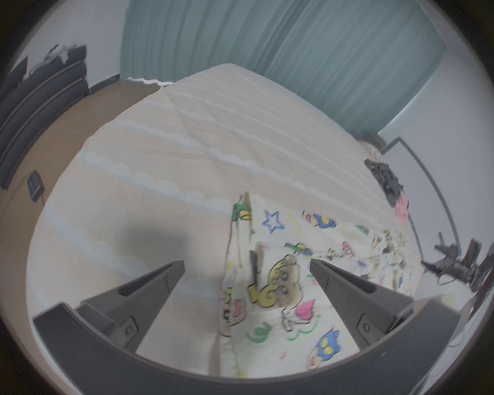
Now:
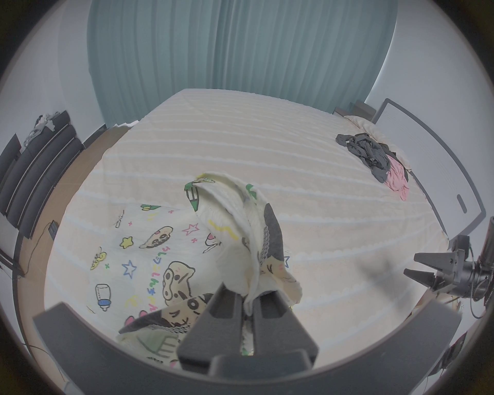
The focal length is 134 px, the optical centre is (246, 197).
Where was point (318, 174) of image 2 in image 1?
[367, 190]
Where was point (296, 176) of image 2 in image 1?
[359, 187]
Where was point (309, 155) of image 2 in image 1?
[358, 171]
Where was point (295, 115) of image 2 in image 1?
[335, 129]
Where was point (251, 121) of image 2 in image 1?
[314, 123]
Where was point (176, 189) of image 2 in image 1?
[301, 170]
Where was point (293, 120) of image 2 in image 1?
[336, 134]
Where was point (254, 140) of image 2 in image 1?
[327, 144]
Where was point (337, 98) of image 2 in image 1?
[357, 122]
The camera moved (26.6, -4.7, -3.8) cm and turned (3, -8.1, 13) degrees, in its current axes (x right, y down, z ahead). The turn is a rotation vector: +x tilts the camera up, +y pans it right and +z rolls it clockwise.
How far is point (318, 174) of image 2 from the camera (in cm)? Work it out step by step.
Same point in image 1: (367, 190)
Lens distortion: too large to triangulate
Depth by eye ≈ 35.9 cm
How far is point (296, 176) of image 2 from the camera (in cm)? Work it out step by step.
Same point in image 1: (359, 187)
Lens distortion: too large to triangulate
Depth by eye ≈ 33.7 cm
